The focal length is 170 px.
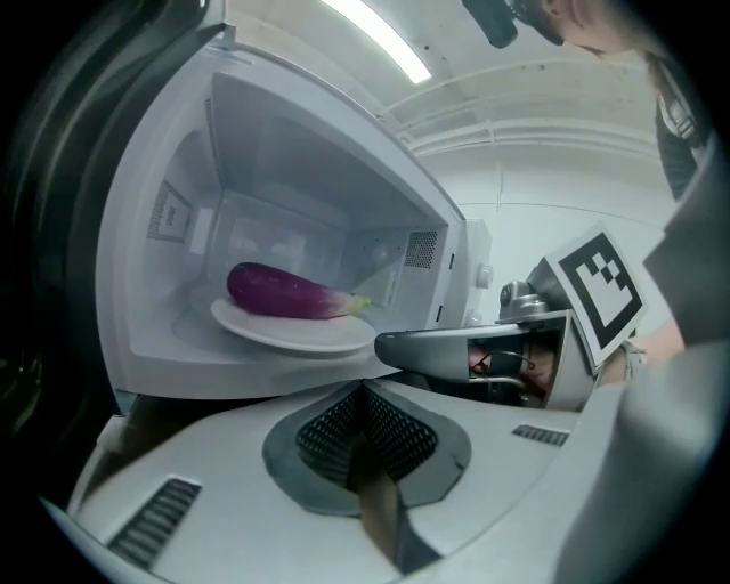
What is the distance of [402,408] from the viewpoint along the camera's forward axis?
0.221 feet

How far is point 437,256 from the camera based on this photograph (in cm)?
22.4

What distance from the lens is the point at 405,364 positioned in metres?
0.114

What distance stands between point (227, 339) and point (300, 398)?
0.310 feet

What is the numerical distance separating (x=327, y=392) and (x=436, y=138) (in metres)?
2.603

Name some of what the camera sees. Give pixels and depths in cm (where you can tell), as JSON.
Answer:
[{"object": "plate", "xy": [299, 333]}, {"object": "eggplant", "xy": [288, 292], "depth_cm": 15.4}]

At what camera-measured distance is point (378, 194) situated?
0.637 feet

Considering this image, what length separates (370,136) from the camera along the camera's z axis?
0.372ft

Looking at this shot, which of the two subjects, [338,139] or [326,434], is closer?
[326,434]

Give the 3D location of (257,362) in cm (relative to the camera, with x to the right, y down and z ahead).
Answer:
(-7.5, 4.8, 10.2)

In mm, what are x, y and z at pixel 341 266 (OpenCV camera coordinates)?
(-58, -61, 400)

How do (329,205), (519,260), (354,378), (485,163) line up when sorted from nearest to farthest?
(354,378), (329,205), (519,260), (485,163)

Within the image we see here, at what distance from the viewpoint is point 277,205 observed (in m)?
0.291

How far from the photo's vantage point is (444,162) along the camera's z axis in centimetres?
203.1

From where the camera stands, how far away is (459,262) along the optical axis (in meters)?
0.237

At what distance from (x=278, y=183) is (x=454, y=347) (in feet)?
0.946

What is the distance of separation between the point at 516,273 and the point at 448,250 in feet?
5.782

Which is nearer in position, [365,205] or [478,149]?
[365,205]
